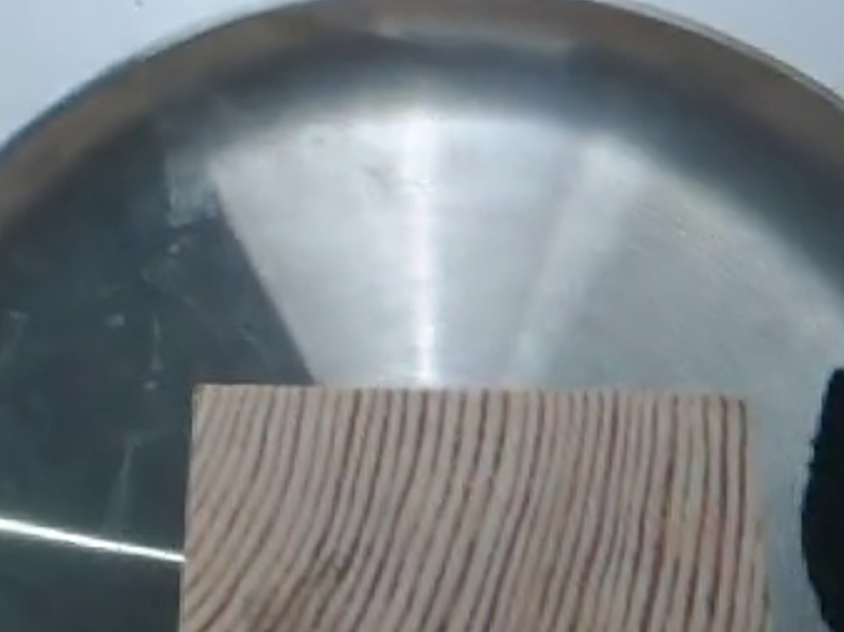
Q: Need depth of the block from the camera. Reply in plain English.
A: Roughly 163 millimeters.
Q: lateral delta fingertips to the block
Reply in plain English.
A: About 20 millimeters right.
